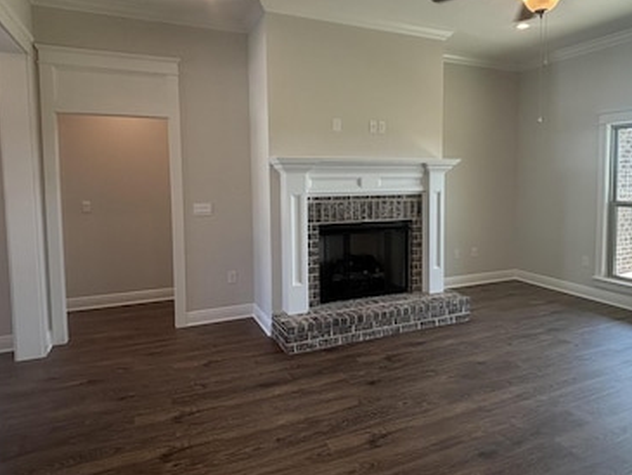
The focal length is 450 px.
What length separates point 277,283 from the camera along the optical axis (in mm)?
4258

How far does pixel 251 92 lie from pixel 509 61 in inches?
140

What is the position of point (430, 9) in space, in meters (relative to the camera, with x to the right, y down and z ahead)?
(1.08, -2.12, 3.95)

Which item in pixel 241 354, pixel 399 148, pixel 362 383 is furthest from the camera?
pixel 399 148

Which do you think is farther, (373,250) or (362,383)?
(373,250)

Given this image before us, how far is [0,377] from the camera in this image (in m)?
3.68

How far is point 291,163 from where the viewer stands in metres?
3.94

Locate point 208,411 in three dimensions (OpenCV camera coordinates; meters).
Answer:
(-0.63, 1.07, 2.97)

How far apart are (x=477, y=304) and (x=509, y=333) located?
97 centimetres

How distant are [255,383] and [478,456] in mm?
1614

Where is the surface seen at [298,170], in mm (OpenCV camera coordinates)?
(-120, -606, 4013)

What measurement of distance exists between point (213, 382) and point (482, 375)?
1.94 meters

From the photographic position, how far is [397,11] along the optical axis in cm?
402

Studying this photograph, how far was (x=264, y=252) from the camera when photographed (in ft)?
14.7

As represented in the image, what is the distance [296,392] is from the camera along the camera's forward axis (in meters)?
3.15

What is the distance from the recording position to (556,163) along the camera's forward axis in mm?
5387

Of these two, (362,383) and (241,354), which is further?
(241,354)

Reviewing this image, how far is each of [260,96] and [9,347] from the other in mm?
3015

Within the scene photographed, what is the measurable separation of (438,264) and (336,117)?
184 centimetres

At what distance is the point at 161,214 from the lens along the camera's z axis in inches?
226

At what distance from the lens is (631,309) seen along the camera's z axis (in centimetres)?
460

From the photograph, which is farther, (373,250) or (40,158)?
(373,250)

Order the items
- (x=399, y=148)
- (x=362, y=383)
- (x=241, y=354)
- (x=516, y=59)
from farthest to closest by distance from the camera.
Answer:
1. (x=516, y=59)
2. (x=399, y=148)
3. (x=241, y=354)
4. (x=362, y=383)
